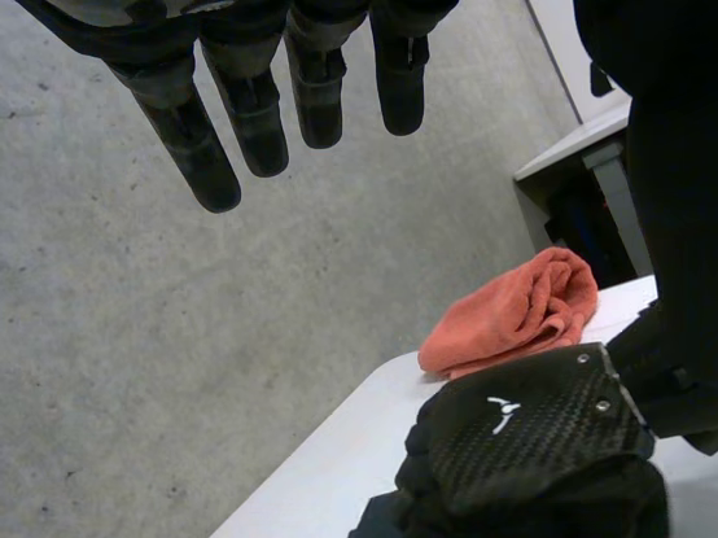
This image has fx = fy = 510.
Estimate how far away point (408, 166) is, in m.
1.24
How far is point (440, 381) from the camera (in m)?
0.71
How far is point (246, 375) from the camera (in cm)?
75.6
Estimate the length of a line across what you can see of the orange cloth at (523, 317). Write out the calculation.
Actual size ≈ 24.6 cm
Opposite edges: (431, 371), (593, 277)
Size in the image = √((593 − 431)² + (371 − 277)²) = 187 px
